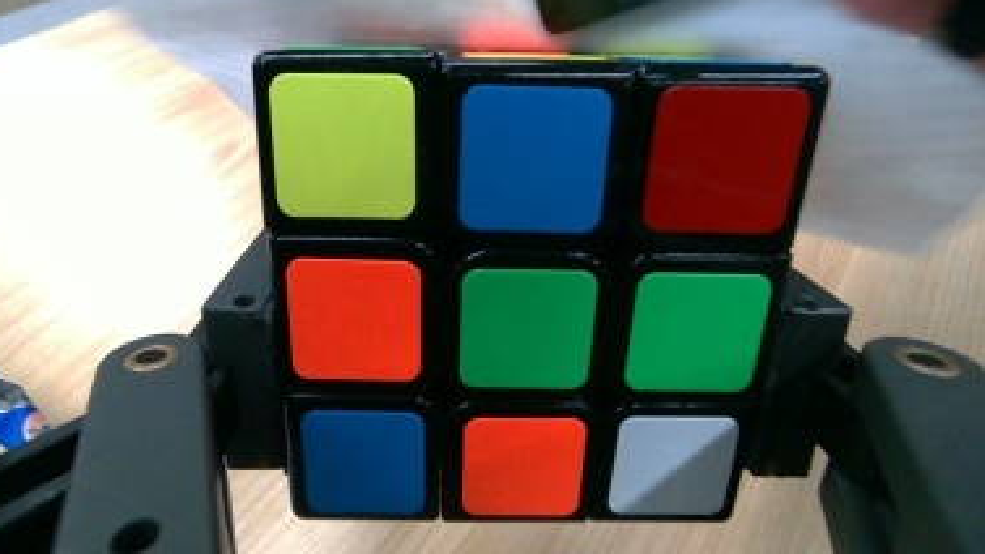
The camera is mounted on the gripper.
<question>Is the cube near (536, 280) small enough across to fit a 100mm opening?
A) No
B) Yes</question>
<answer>B</answer>
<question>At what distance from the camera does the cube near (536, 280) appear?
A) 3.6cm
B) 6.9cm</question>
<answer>B</answer>
